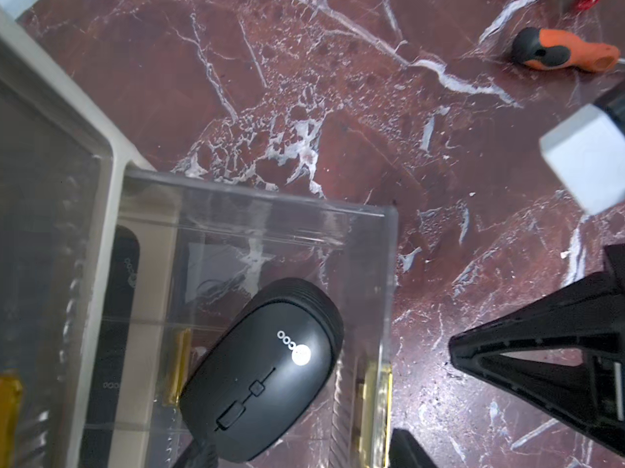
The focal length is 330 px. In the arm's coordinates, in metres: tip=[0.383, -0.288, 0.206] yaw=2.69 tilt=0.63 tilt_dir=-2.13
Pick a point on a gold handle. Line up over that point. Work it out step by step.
Gold handle: pixel (368, 414)
Going straight down, the gripper lands at: (289, 386)
Gap right in the image ≈ 0.033 m
Gap up in the image ≈ -0.005 m
Image right, in the arm's axes = (cos(yaw), sin(yaw)) = (cos(2.69), sin(2.69)) = (-0.900, 0.436)
Image up, in the arm's axes = (-sin(yaw), cos(yaw)) = (-0.436, -0.900)
Move = gap right × image right + gap up × image up = 0.033 × (-0.900, 0.436) + (-0.005) × (-0.436, -0.900) = (-0.028, 0.019) m
Target = tip + move = (0.383, -0.288) + (-0.028, 0.019) = (0.355, -0.269) m
Length of the move = √((-0.028)² + 0.019²) = 0.034 m
Lined up already (within 0.02 m)? 0.034 ≥ 0.02, so no
